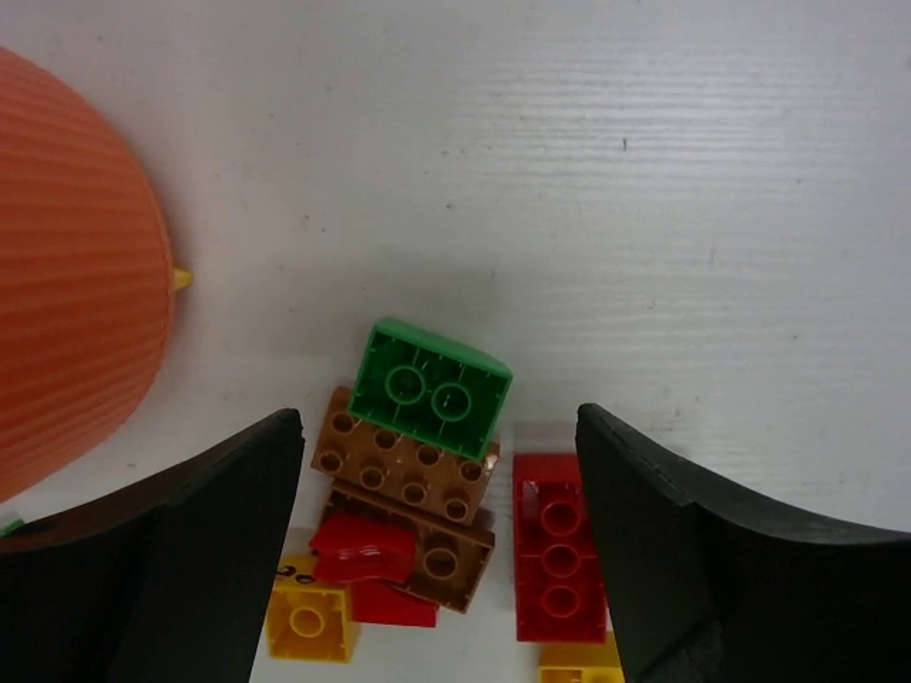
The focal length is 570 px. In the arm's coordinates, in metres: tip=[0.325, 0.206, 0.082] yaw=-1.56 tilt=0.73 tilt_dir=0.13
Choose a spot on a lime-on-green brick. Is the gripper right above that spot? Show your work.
Lime-on-green brick: pixel (429, 387)
Spot straight below the gripper: (454, 389)
Offset right in the picture ≈ -0.009 m
Offset up in the picture ≈ 0.000 m
Picture right, in the arm's axes = (cos(yaw), sin(yaw)) = (cos(-1.56), sin(-1.56)) = (0.011, -1.000)
Picture up, in the arm's axes = (-sin(yaw), cos(yaw)) = (1.000, 0.011)
Move = offset right · picture right + offset up · picture up = -0.009 · (0.011, -1.000) + 0.000 · (1.000, 0.011) = (0.000, 0.009) m
Target = tip + move = (0.325, 0.206) + (0.000, 0.009) = (0.325, 0.215) m
Length of the move = √(0.000² + 0.009²) = 0.009 m
Lined up (within 0.02 m)? 0.009 < 0.02, so yes
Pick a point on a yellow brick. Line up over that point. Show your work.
Yellow brick: pixel (308, 615)
Spot straight below the gripper: (454, 389)
Offset right in the picture ≈ -0.058 m
Offset up in the picture ≈ -0.089 m
Picture right, in the arm's axes = (cos(yaw), sin(yaw)) = (cos(-1.56), sin(-1.56)) = (0.011, -1.000)
Picture up, in the arm's axes = (-sin(yaw), cos(yaw)) = (1.000, 0.011)
Move = offset right · picture right + offset up · picture up = -0.058 · (0.011, -1.000) + (-0.089) · (1.000, 0.011) = (-0.090, 0.057) m
Target = tip + move = (0.325, 0.206) + (-0.090, 0.057) = (0.235, 0.263) m
Length of the move = √((-0.090)² + 0.057²) = 0.107 m
Already lined up (within 0.02 m)? 0.107 ≥ 0.02, so no
